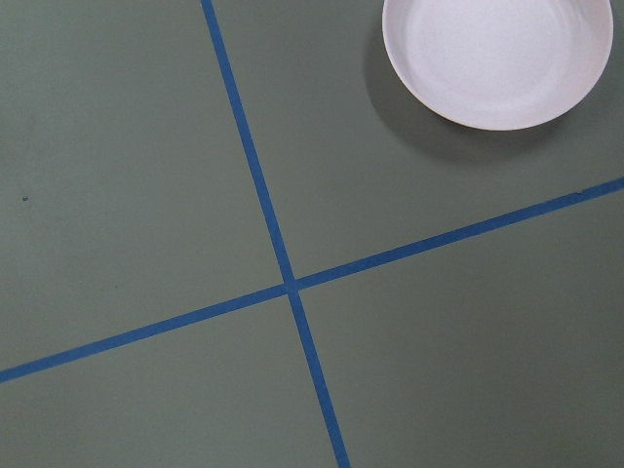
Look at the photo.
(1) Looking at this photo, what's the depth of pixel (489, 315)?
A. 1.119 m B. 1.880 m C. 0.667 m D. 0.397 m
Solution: D
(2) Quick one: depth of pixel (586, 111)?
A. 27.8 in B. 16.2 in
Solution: B
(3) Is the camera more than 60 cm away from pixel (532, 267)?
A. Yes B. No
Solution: B
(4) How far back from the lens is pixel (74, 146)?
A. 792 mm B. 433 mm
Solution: B
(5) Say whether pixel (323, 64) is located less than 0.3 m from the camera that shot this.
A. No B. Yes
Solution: A
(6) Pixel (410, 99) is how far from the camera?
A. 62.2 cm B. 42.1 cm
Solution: B
